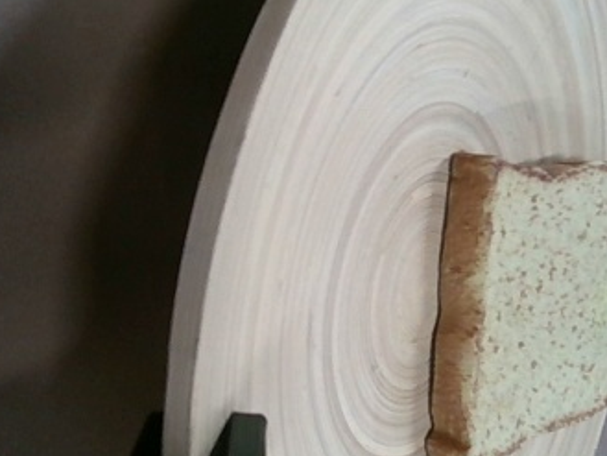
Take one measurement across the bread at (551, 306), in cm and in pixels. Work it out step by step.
Real span ≈ 10.7 cm
Opposite edges: (541, 433), (563, 163)
Apparent span = √((563 - 541)² + (433 - 163)²) = 271 px
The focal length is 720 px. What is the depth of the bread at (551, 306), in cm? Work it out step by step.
Depth = focal length · real span / apparent span = 720 · 10.7 / 271 = 28.4 cm
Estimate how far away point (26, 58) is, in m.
0.156
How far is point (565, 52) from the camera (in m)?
0.282
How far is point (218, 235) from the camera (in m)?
0.129
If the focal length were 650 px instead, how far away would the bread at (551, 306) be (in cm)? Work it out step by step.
Depth = focal length · real span / apparent span = 650 · 10.7 / 271 = 25.7 cm
